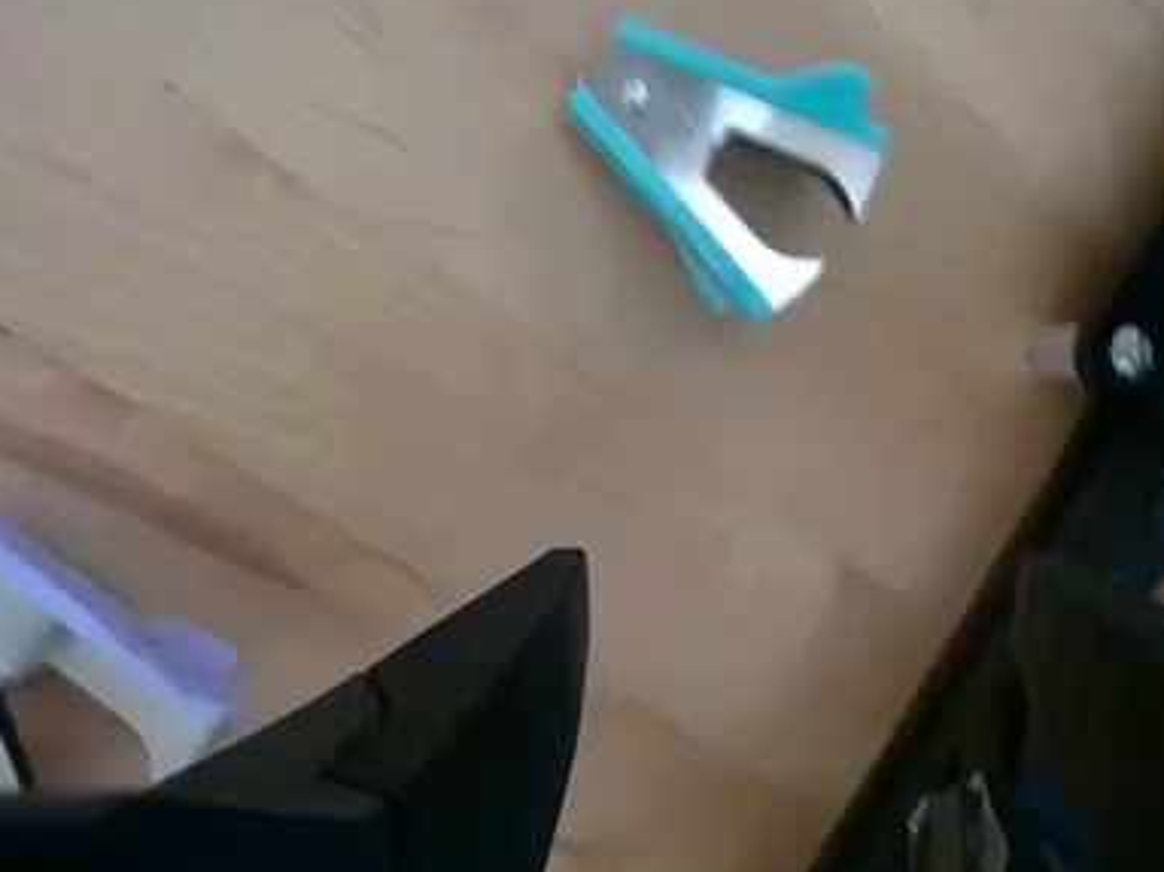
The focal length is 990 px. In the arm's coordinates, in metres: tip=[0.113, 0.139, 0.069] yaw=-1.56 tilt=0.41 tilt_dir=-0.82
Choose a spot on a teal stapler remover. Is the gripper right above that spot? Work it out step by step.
Teal stapler remover: at (676, 126)
Where the gripper would land: (638, 491)
Offset right in the image ~ 0.004 m
Offset up in the image ~ 0.067 m
Image right, in the arm's axes = (cos(yaw), sin(yaw)) = (cos(-1.56), sin(-1.56)) = (0.011, -1.000)
Image up, in the arm's axes = (-sin(yaw), cos(yaw)) = (1.000, 0.011)
Move = offset right * image right + offset up * image up = 0.004 * (0.011, -1.000) + 0.067 * (1.000, 0.011) = (0.067, -0.003) m
New position = tip + move = (0.113, 0.139) + (0.067, -0.003) = (0.180, 0.136) m
Distance to move = sqrt(0.067**2 + (-0.003)**2) = 0.067 m
Lined up (within 0.02 m)? 0.067 >= 0.02, so no
